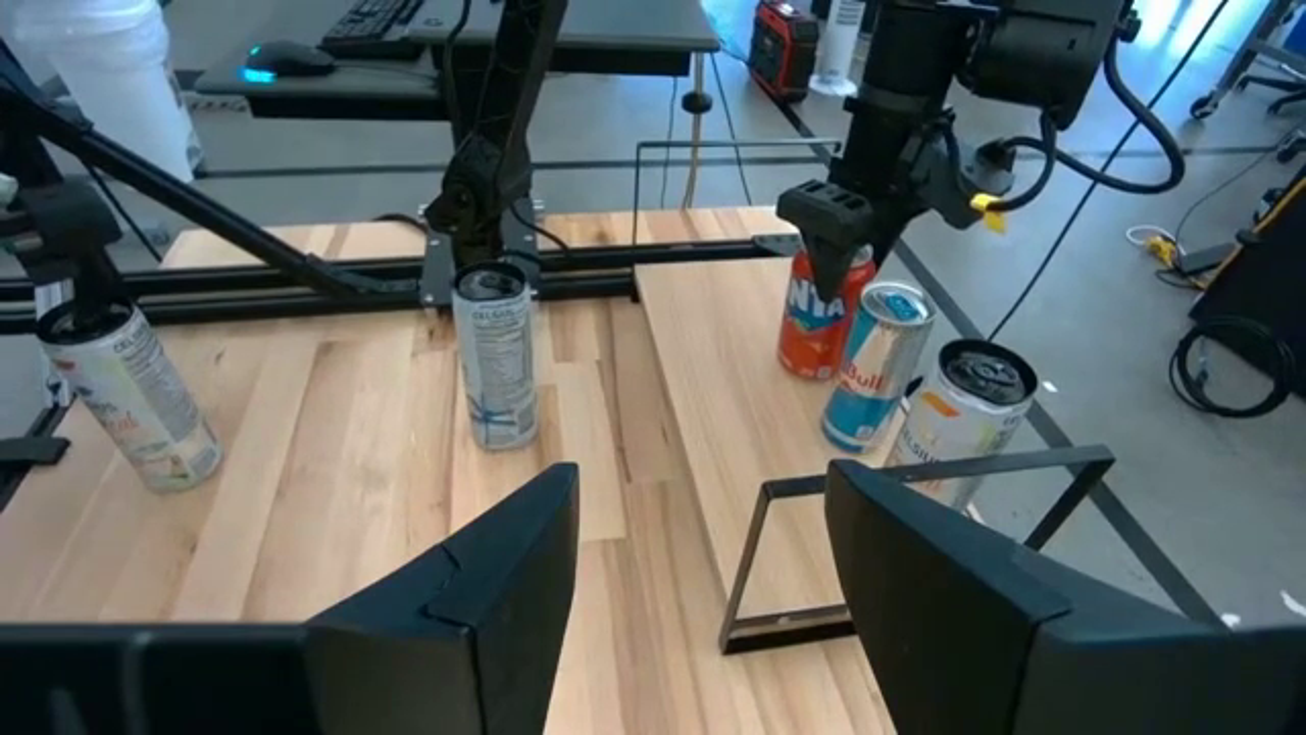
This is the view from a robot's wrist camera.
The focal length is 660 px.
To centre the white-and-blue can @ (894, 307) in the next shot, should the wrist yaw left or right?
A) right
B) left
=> A
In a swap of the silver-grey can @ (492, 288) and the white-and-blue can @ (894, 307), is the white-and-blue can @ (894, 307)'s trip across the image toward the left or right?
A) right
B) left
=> B
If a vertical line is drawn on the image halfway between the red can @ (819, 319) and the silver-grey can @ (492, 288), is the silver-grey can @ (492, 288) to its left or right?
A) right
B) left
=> B
